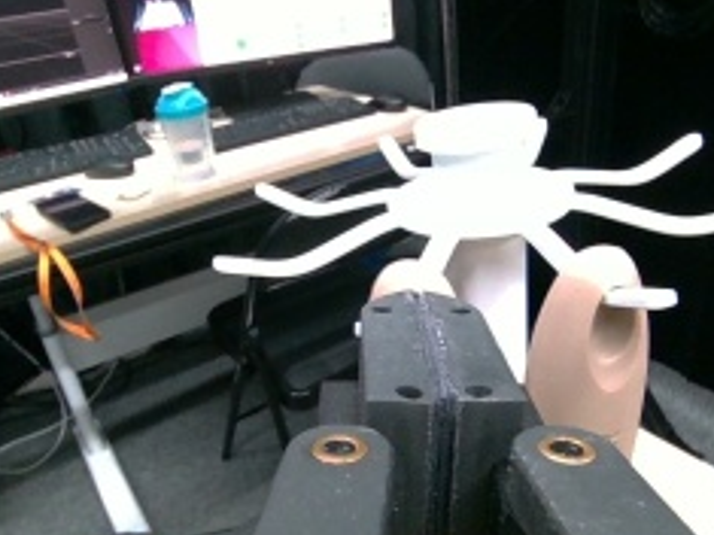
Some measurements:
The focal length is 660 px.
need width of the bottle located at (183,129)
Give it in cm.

8.4 centimetres.

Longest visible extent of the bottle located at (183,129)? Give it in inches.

6.3 inches.

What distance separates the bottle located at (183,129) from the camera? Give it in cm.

115.7 centimetres.

